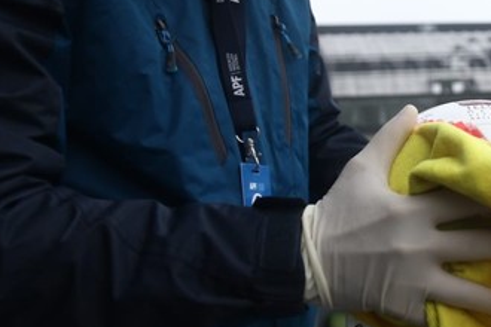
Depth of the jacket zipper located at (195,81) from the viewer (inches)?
Around 48.4 in.
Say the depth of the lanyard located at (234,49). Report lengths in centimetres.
Around 127.9 cm.
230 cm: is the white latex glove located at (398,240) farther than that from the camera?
No.
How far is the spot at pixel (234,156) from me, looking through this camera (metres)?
Around 1.242 m.
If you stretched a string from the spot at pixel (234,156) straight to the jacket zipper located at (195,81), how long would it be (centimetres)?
Around 7.8 cm.
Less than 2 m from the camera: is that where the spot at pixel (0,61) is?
Yes.
